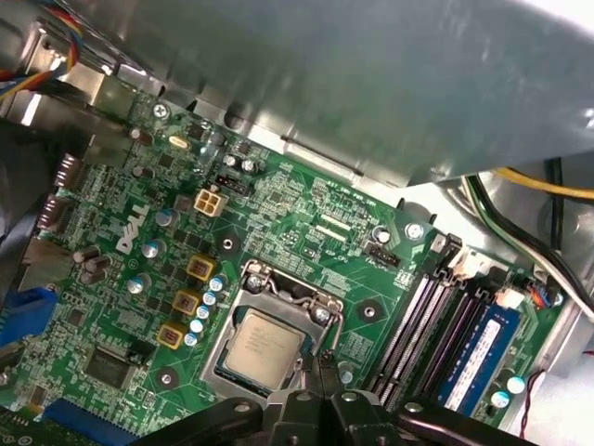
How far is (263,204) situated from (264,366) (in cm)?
7.7

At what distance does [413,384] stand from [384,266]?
58mm

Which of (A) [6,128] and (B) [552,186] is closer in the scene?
(A) [6,128]

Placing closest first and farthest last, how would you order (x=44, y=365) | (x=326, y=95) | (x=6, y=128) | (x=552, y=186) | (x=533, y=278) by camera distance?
(x=326, y=95) → (x=6, y=128) → (x=552, y=186) → (x=533, y=278) → (x=44, y=365)

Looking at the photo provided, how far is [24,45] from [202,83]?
0.07 m

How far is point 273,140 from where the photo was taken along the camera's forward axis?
0.18m

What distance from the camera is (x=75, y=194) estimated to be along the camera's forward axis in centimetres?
18.1

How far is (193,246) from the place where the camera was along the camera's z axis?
0.18 m

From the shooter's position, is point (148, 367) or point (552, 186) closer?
point (552, 186)

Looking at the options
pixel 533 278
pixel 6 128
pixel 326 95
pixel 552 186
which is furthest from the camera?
pixel 533 278

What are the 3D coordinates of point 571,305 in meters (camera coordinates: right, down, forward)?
(0.131, 0.037, 0.174)

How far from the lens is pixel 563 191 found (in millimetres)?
131

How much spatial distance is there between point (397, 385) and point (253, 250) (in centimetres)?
9.3

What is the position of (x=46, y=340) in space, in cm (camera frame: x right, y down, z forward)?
(-12.8, 5.8, 18.6)

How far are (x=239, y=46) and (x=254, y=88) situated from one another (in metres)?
0.03

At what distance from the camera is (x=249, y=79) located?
0.339ft

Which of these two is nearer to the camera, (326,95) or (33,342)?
(326,95)

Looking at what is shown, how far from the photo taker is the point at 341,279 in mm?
176

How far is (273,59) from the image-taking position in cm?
7.7

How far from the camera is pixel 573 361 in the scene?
177 mm

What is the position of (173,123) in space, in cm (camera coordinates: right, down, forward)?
(-6.0, -5.0, 17.7)

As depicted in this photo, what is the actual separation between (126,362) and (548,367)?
21.0cm

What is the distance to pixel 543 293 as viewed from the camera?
0.16 m
